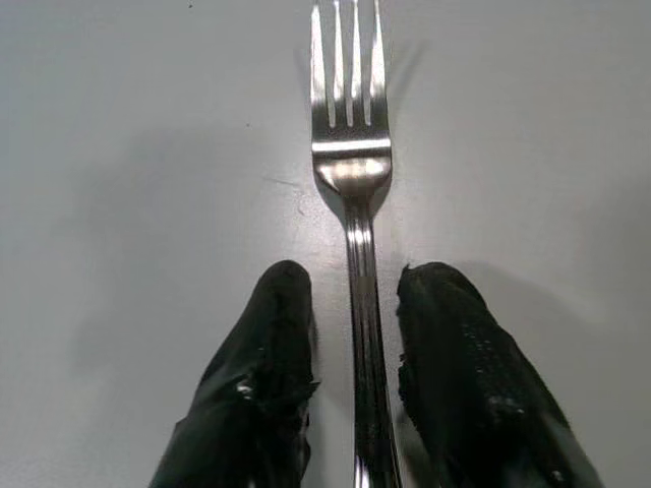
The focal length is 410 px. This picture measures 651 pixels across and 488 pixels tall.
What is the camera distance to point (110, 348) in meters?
0.12

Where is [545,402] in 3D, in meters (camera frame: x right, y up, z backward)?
(0.033, -0.025, -0.063)

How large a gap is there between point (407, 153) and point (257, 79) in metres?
0.06

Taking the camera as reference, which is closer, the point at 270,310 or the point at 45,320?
the point at 270,310

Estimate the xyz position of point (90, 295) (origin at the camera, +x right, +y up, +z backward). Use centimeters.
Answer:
(-6.9, -1.6, -12.0)

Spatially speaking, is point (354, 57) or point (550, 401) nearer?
point (550, 401)

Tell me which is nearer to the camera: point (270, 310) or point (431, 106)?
point (270, 310)

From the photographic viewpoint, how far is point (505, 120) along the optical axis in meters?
0.12

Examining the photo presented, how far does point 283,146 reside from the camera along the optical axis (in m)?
0.13

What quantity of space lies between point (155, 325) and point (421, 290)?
75 millimetres

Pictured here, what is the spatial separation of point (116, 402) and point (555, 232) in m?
0.13

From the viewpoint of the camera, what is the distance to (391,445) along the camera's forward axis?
0.291 ft

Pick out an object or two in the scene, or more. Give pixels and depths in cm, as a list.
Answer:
- fork [354, 164]: 11.0 cm

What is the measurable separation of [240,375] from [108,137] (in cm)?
10.7

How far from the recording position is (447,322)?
77 millimetres

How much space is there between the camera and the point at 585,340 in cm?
10.2

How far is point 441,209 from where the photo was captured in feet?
0.38

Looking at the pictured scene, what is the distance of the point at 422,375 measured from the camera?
0.07 meters
